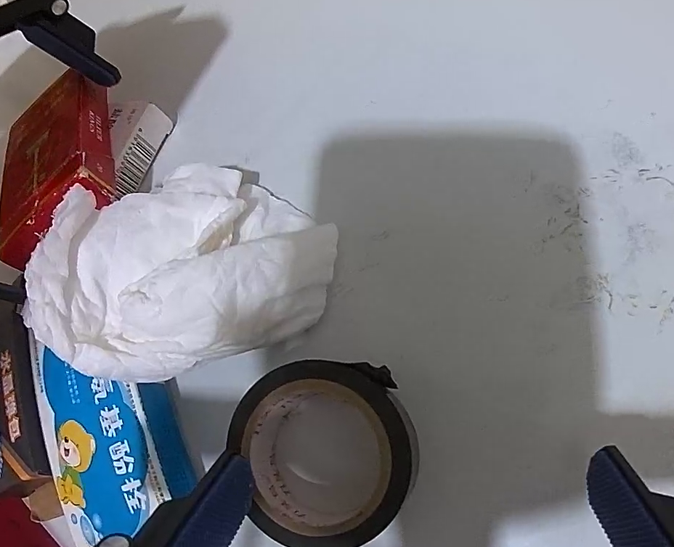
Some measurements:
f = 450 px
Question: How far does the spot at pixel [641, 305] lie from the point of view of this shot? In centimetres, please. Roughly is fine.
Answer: approx. 11 cm

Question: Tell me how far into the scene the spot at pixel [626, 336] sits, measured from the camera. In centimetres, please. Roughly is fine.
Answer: approx. 11 cm

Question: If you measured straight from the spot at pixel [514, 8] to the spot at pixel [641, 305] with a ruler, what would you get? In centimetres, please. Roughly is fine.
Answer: approx. 14 cm

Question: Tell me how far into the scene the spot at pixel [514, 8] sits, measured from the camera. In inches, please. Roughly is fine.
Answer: approx. 7 in

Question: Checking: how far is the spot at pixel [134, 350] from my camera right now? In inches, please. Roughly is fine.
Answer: approx. 5 in

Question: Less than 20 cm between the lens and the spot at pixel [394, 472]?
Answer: yes

